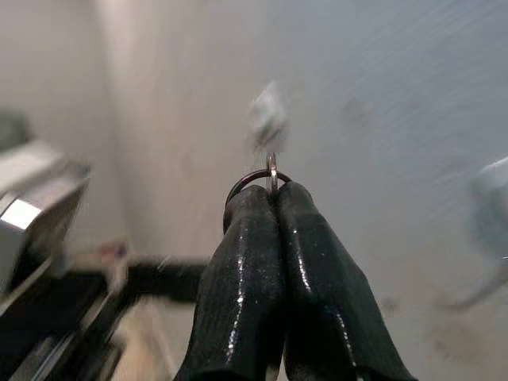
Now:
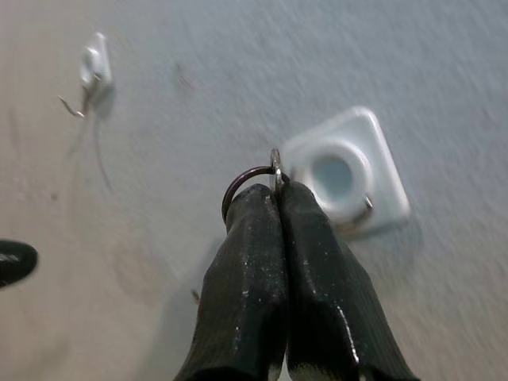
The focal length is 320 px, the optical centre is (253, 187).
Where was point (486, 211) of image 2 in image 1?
out of view
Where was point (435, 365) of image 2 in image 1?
out of view
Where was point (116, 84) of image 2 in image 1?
[287, 123]
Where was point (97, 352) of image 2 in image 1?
hidden
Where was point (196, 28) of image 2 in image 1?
[367, 69]
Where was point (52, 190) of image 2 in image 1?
hidden
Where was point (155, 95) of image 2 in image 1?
[329, 130]
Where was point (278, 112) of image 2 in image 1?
[469, 136]
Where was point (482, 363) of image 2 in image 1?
out of view
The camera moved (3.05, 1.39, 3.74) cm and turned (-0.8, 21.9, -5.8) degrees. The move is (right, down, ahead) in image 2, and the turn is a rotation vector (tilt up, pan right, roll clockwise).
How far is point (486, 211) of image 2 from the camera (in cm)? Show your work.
In image 1: out of view, so can't triangulate
Depth ≈ 9.6 cm
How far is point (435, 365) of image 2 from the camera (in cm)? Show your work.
In image 1: out of view, so can't triangulate
Depth ≈ 10.9 cm
